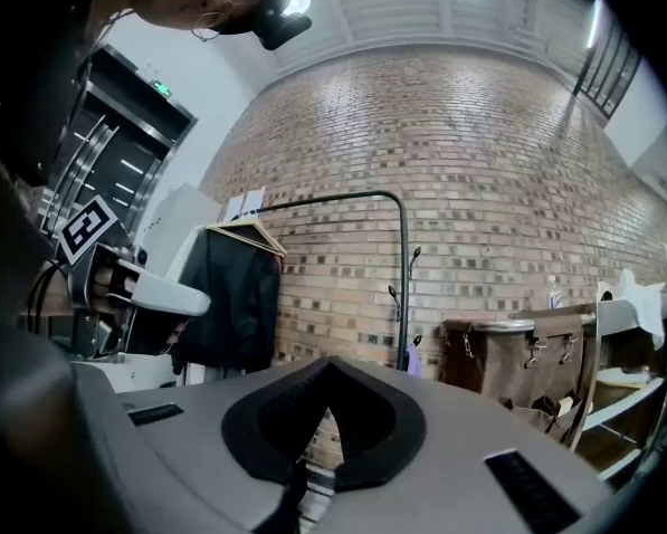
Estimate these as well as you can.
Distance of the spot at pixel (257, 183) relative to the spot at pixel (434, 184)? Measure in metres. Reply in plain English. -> The spot at pixel (434, 184) and the spot at pixel (257, 183) are 1.359 m apart.
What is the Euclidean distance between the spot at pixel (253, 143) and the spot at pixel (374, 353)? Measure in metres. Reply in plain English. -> The distance separating the spot at pixel (253, 143) and the spot at pixel (374, 353) is roughly 2.400 m.
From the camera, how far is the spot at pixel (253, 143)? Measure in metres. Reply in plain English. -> From where the picture was taken, the spot at pixel (253, 143) is about 1.663 m away.
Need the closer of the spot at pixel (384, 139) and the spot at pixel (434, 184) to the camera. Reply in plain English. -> In the depth comparison of the spot at pixel (384, 139) and the spot at pixel (434, 184), the closer one is the spot at pixel (434, 184).
